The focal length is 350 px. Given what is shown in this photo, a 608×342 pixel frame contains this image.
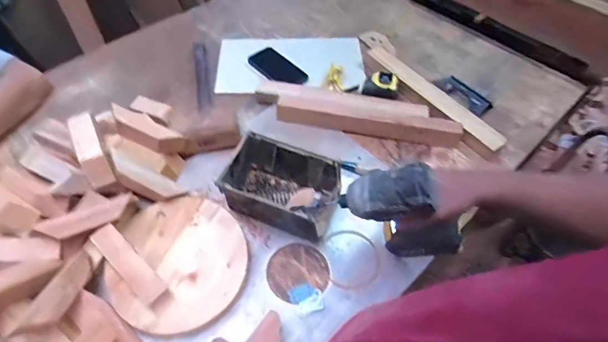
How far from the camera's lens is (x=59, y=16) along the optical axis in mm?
1581

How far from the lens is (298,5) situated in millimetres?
1170

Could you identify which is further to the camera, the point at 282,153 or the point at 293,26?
the point at 293,26

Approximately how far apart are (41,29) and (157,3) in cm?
61.3

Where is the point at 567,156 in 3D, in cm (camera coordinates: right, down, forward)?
(118.8, -6.4, 167.1)

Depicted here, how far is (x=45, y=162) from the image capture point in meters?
0.635

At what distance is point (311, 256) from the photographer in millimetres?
648

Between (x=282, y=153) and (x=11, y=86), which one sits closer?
(x=282, y=153)

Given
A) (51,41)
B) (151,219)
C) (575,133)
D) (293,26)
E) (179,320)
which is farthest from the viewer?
(575,133)

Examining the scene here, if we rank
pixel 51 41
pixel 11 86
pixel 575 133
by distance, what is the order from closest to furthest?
pixel 11 86, pixel 51 41, pixel 575 133

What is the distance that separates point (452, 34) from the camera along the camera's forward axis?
102.8 centimetres

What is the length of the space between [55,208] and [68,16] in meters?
1.429

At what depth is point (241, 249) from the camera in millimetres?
614

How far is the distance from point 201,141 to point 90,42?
139.2 centimetres

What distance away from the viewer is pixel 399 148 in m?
0.779

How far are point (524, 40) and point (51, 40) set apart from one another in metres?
1.902

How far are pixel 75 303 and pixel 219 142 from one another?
386 millimetres

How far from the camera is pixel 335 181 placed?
2.193 feet

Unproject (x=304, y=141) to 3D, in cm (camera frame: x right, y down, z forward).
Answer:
(-0.1, -6.8, 82.0)

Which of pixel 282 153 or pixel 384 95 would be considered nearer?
pixel 282 153

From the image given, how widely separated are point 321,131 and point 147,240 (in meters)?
0.434

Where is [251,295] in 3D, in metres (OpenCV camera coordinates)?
(-0.091, 0.214, 0.587)

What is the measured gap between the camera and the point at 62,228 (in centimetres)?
55.9
